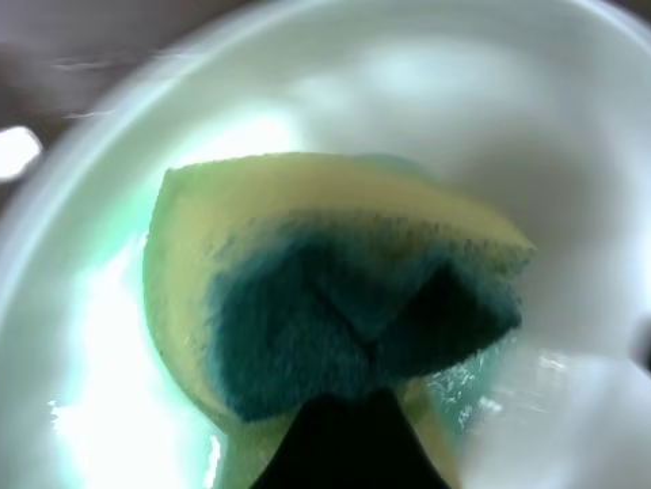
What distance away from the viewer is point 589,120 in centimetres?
12.4

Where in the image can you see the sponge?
(328, 313)

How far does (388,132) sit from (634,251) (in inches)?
3.50

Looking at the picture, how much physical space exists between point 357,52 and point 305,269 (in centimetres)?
5.5

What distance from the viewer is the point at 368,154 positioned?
0.115 metres

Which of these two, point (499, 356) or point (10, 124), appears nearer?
point (10, 124)

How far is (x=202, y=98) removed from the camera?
9.6 centimetres

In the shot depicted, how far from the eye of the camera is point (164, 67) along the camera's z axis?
0.280ft

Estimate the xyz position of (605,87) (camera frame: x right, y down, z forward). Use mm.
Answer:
(81, -46, 122)

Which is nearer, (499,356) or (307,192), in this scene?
(307,192)

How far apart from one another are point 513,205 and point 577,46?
47mm

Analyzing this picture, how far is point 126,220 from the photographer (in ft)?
0.331

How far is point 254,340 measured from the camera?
10.4 cm

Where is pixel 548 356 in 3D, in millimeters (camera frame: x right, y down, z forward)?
(71, 36, 134)

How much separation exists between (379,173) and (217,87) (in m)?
0.044

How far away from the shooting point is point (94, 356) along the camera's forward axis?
0.107 metres

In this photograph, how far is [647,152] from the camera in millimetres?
128

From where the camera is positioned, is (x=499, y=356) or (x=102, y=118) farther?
(x=499, y=356)
